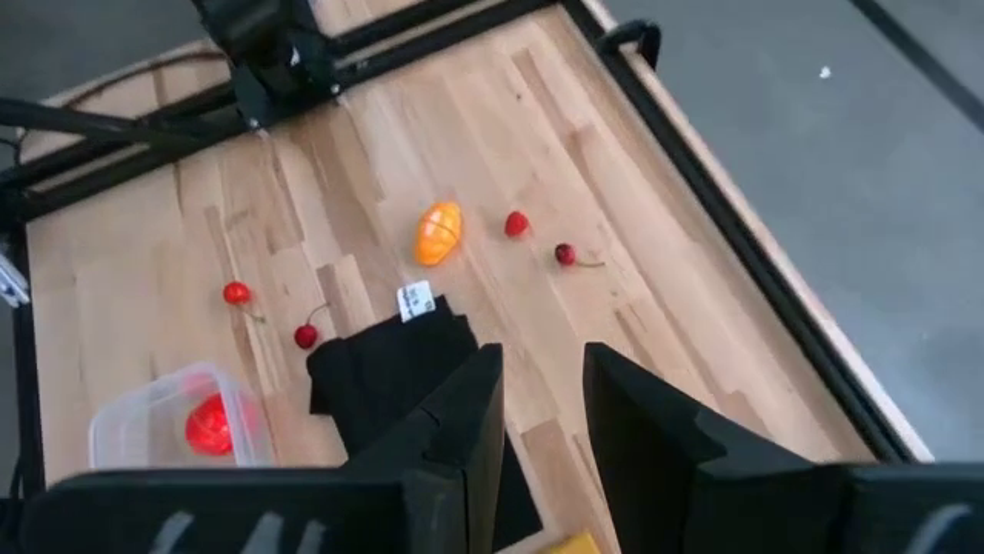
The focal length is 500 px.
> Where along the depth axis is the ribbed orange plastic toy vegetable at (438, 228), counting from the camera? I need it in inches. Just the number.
20.5
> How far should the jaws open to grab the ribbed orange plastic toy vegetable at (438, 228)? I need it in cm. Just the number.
4.5
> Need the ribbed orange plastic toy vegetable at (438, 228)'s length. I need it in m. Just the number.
0.063
